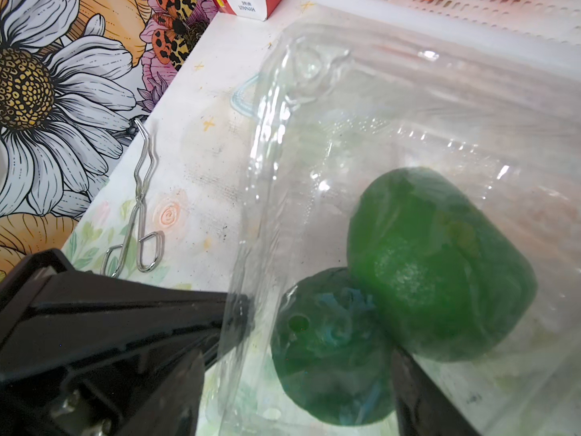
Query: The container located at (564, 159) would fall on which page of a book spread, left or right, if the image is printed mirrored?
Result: left
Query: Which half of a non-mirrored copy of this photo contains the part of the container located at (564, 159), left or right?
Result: right
